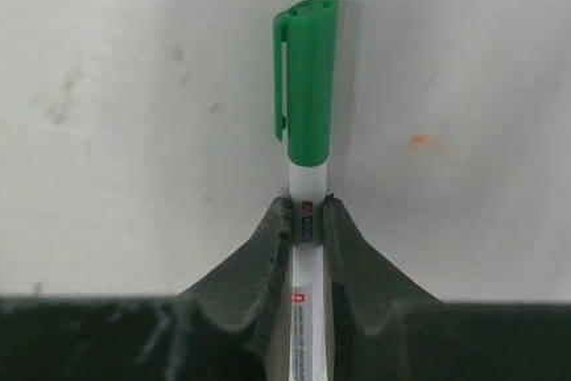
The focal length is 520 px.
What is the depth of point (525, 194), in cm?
15.9
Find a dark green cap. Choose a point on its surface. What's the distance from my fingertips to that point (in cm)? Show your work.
Where the fingertips would meet: pixel (309, 209), depth ≈ 14.9 cm
Dark green cap: pixel (305, 27), depth ≈ 11.5 cm
Forward = object depth - fingertip depth = 11.5 - 14.9 = -3.4 cm
Right of the fingertips ≈ -0.1 cm
Down from the fingertips ≈ -4.5 cm
Distance = √(forward² + right² + down²) = √((-3.4)² + (-0.1)² + (-4.5)²) = 5.6 cm
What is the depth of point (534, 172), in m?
0.155
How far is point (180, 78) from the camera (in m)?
0.127
